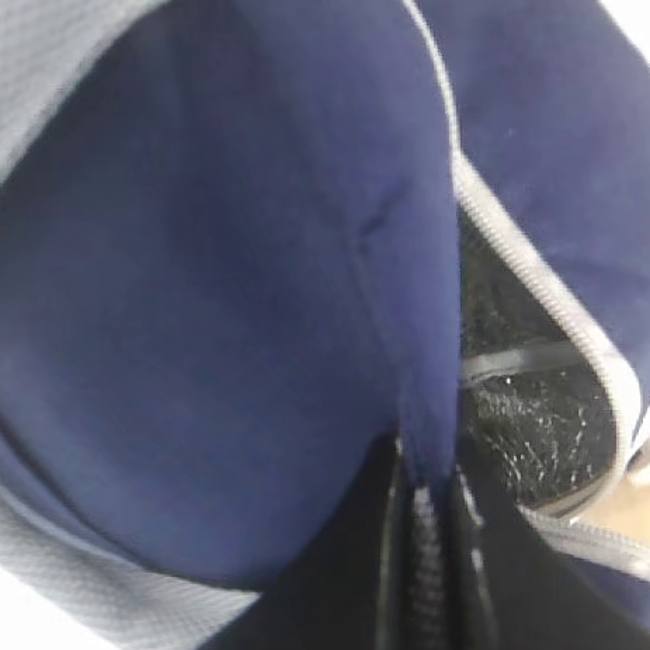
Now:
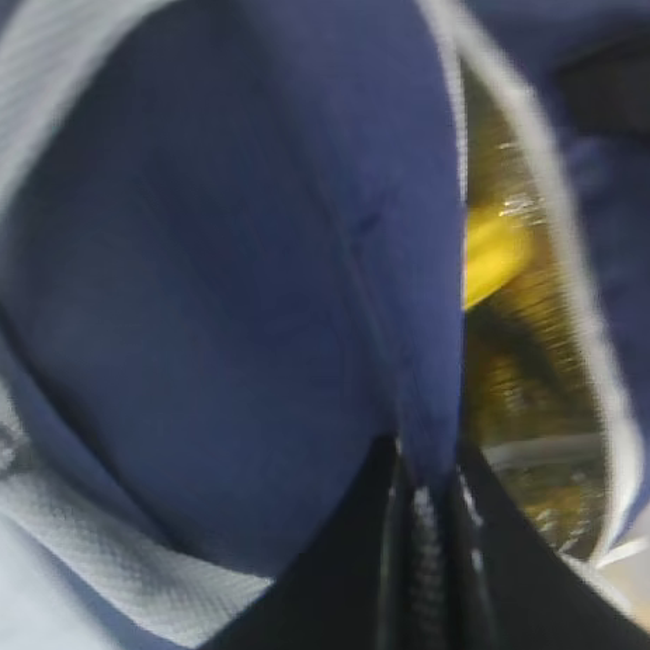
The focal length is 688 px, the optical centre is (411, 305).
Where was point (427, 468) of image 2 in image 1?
on the gripper
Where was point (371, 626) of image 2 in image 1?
on the gripper
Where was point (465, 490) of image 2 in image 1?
on the gripper
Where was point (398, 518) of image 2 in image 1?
on the gripper
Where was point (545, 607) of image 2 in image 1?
on the gripper
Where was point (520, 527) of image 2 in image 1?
on the gripper
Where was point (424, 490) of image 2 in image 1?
on the gripper
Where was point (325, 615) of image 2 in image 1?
on the gripper
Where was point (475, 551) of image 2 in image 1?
on the gripper
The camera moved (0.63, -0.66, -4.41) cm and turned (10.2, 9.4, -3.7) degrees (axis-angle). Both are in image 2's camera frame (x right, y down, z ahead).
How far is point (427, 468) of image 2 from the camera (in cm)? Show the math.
In image 1: it moves with the camera, so can't triangulate
Estimated depth ~ 10.2 cm
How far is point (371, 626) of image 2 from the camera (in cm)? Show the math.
In image 1: it moves with the camera, so can't triangulate
Estimated depth ~ 6.7 cm
